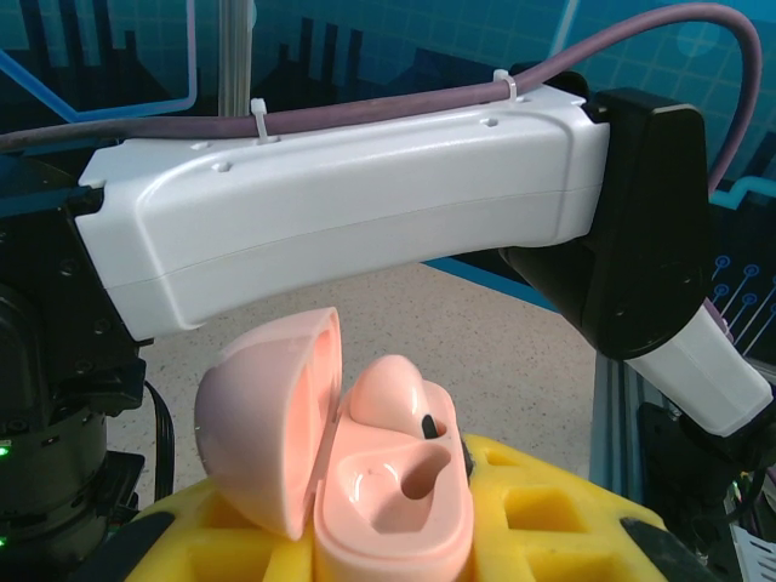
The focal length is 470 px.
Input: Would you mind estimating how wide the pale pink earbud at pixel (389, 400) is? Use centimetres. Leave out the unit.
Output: 1.2
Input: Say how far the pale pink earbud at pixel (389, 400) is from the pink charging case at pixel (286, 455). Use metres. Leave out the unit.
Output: 0.026
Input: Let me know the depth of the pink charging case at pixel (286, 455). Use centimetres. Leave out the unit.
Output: 5.4
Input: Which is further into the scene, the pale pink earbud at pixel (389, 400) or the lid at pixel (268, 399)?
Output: pale pink earbud
